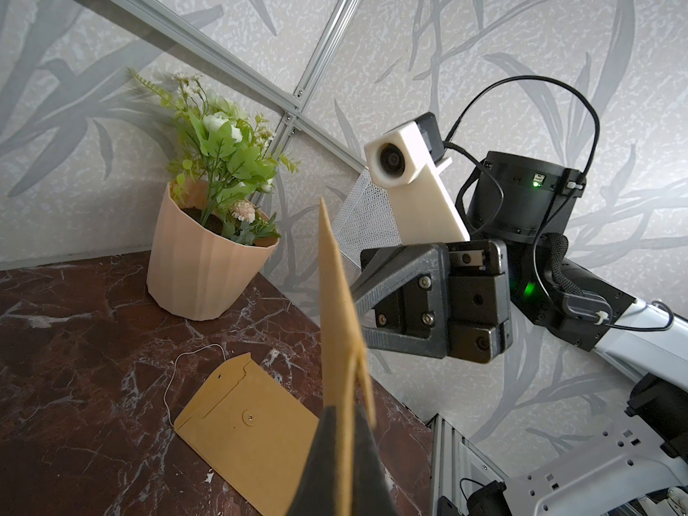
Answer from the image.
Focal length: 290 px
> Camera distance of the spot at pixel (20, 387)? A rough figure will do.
321mm
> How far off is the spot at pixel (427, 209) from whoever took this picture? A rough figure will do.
198mm
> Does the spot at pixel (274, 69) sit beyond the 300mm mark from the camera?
Yes
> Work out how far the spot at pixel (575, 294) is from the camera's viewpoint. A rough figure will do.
235mm
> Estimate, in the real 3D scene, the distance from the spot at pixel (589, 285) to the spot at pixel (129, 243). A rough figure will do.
733mm
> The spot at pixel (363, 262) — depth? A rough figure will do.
228mm
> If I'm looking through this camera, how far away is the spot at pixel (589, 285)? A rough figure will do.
243mm
